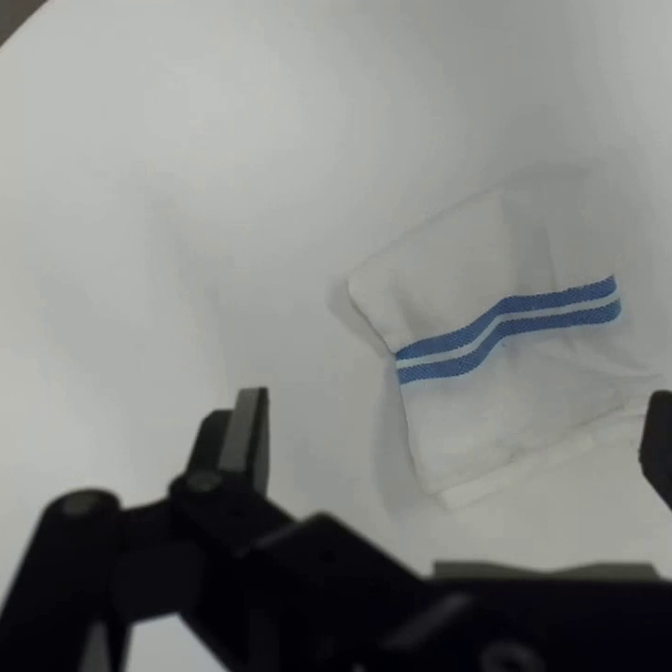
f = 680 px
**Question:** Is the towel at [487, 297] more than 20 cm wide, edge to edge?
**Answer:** No

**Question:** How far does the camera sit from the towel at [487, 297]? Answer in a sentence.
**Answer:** The camera is separated from the towel at [487, 297] by 414 mm.

